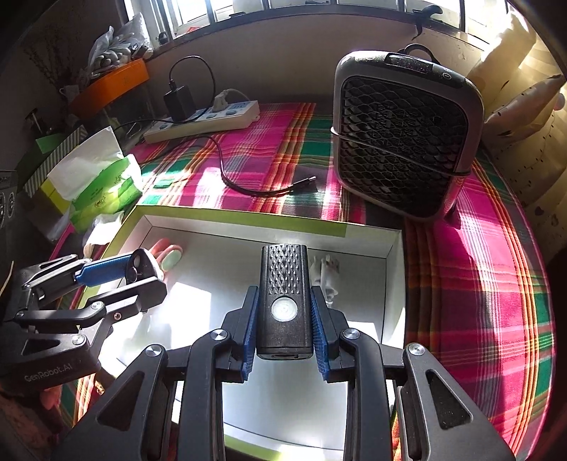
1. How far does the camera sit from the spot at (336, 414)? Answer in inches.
Approx. 3.8 inches
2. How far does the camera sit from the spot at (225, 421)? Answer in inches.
Approx. 4.0 inches
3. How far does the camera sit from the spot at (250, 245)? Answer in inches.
Approx. 7.1 inches
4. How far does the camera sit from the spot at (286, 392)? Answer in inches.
Approx. 4.4 inches
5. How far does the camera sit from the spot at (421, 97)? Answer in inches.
Approx. 3.7 inches
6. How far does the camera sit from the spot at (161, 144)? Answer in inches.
Approx. 14.4 inches
